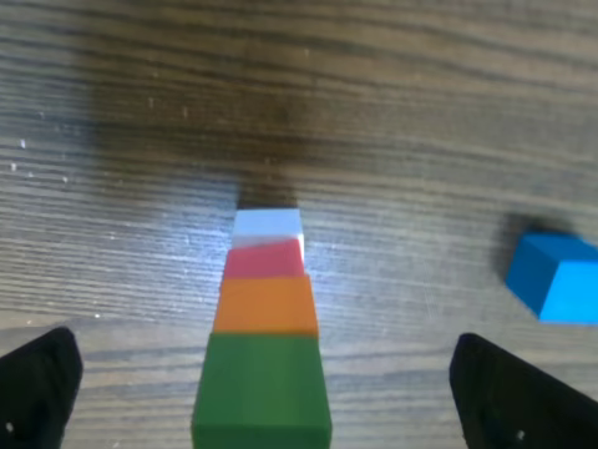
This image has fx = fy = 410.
Of the two objects the blue cube @ [567, 278] and the green cube @ [262, 410], the farther one from the fingertips is the blue cube.
The orange cube @ [265, 306] is the target; the vertical direction the green cube @ [262, 410] needs to travel in the image is up.
The photo shows the orange cube @ [265, 306], relative to the blue cube @ [567, 278], on the left.
